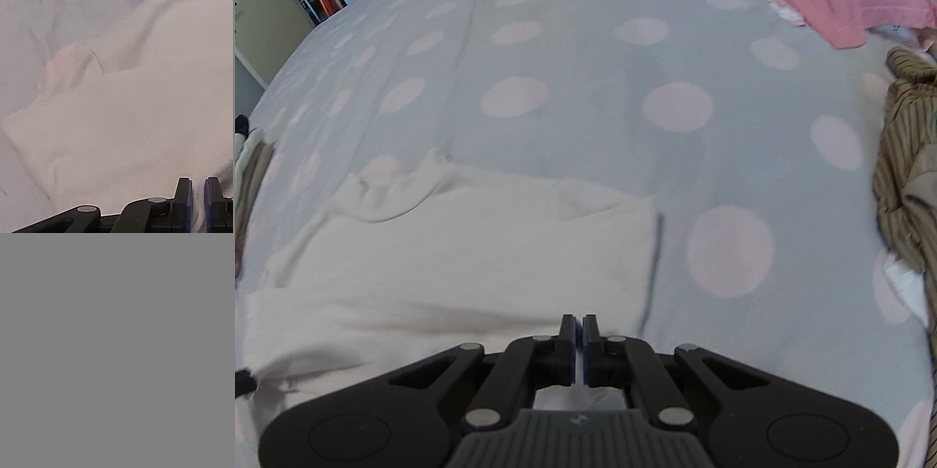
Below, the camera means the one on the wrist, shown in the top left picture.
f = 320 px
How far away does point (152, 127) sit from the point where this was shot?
0.216 m
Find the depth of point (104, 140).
0.213 m
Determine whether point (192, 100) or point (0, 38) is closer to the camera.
point (192, 100)
